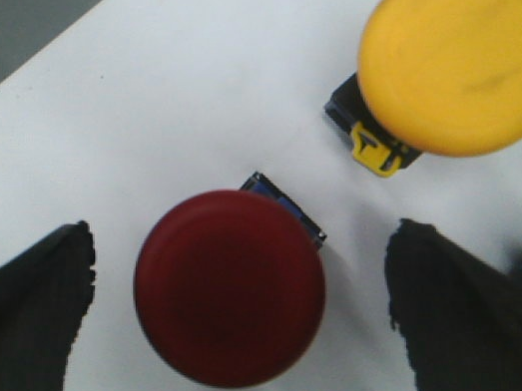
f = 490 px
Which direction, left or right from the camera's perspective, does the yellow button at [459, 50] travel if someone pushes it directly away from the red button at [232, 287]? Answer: Right.
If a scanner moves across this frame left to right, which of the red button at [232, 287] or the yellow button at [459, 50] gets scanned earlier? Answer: The red button.
